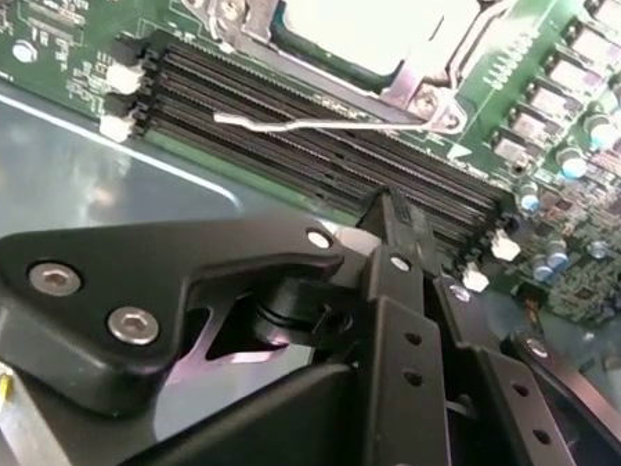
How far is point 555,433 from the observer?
8.4 cm

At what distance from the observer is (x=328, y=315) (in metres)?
0.114

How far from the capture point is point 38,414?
7.0 cm

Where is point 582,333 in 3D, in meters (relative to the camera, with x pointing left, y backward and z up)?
(-0.129, -0.247, -0.048)

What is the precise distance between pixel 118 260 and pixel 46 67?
0.157 meters

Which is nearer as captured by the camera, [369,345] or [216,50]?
[369,345]

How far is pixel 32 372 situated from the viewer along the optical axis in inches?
2.87

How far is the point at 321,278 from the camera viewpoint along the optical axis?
0.113 metres

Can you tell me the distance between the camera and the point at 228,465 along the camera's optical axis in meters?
0.066

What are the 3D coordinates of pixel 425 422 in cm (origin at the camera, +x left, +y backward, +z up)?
(-1.6, -7.4, -2.6)

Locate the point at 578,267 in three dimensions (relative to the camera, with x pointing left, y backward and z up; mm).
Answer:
(-115, -226, -15)

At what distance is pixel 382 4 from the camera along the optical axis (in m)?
0.166

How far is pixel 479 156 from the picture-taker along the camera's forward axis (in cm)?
20.1

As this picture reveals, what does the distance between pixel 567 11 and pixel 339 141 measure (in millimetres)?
86

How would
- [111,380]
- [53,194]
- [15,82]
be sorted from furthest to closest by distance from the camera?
1. [15,82]
2. [53,194]
3. [111,380]

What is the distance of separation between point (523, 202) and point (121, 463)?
175 millimetres

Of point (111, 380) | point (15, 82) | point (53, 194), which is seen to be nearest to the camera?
point (111, 380)

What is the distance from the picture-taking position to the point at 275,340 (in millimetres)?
113

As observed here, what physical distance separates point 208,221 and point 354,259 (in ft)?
0.118

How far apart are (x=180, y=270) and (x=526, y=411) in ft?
0.199

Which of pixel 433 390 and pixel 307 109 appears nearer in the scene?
pixel 433 390

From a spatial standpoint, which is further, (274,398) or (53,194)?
(53,194)

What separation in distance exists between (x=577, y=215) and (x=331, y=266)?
0.141 m
